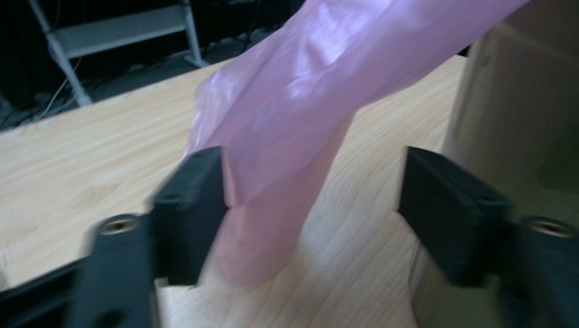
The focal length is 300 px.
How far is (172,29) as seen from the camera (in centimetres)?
184.8

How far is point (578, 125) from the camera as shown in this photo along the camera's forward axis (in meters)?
0.076

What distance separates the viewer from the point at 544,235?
60mm

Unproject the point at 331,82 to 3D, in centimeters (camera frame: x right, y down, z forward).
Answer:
(1.3, -2.6, 9.6)

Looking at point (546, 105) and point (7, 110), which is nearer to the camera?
point (546, 105)

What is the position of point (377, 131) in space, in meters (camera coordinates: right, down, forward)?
(0.101, -0.037, 0.339)

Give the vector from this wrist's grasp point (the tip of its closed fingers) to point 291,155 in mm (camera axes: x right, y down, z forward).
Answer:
(-9, -11, 3)

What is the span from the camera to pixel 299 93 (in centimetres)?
10.0

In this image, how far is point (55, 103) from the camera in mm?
1673

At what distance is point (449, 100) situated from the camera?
39.1 centimetres

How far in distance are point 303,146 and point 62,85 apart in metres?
2.080

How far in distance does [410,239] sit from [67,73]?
193.4 centimetres

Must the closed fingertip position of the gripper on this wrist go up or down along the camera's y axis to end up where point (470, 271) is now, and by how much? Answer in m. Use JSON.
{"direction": "down", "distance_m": 0.018}

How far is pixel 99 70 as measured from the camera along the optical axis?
1834 millimetres

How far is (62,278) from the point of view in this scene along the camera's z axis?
63 mm

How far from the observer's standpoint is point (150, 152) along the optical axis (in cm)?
31.4

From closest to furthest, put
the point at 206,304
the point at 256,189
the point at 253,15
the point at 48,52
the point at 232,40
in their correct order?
the point at 256,189, the point at 206,304, the point at 48,52, the point at 253,15, the point at 232,40

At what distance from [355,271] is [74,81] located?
1939mm

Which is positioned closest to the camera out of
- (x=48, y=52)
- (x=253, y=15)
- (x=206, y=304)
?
(x=206, y=304)

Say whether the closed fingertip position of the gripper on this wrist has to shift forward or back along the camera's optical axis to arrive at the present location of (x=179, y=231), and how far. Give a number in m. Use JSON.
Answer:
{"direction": "back", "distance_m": 0.042}

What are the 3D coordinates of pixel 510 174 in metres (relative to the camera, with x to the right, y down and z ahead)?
(0.069, 0.003, 0.092)

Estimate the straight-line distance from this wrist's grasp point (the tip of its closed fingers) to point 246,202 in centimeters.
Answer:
3.7

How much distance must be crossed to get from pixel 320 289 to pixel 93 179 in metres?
0.236

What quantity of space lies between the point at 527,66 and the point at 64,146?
1.303 ft

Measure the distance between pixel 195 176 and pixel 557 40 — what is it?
0.101 metres

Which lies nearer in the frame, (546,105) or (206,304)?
(546,105)

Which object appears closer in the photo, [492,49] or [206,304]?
[492,49]
